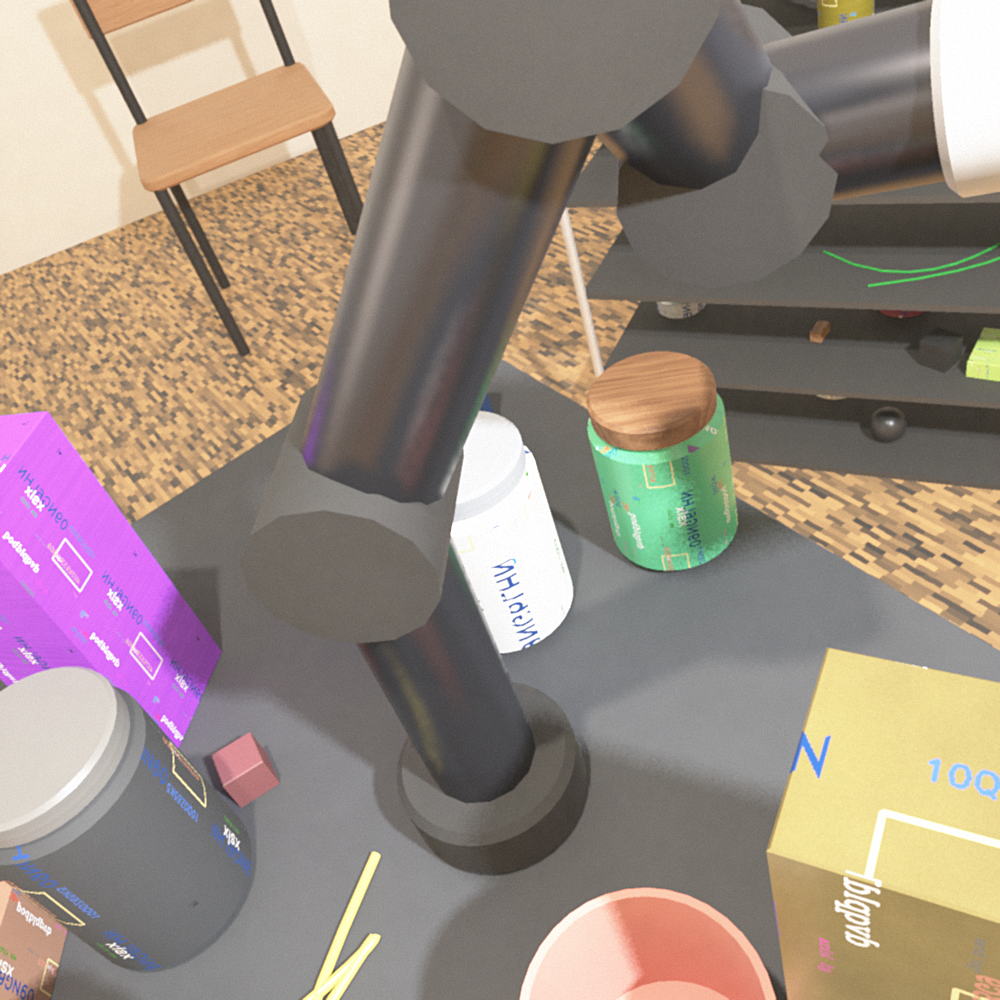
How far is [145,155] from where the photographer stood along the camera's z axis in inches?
84.73

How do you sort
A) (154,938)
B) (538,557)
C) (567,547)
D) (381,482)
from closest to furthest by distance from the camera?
(381,482) < (154,938) < (538,557) < (567,547)

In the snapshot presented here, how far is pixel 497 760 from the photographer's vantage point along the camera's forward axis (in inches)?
16.53

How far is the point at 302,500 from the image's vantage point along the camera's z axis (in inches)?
11.93

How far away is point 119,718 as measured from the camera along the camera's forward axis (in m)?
0.400

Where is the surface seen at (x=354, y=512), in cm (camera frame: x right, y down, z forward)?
(-4.4, 0.4, 29.8)

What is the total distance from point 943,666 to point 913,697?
0.248 meters

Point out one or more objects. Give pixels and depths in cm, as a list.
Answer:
- jar (113, 822): 39.1 cm

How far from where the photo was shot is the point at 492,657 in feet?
1.303

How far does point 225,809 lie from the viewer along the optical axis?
47.2 centimetres

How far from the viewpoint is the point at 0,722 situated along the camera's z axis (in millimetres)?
409

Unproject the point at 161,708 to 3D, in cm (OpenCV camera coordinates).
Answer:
(-18.6, 11.4, 53.6)

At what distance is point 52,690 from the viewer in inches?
16.34

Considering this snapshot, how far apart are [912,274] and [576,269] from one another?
0.482m

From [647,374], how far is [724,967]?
11.07 inches

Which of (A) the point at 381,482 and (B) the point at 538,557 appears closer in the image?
(A) the point at 381,482

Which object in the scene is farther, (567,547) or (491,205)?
(567,547)

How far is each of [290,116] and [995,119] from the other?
2.059 meters
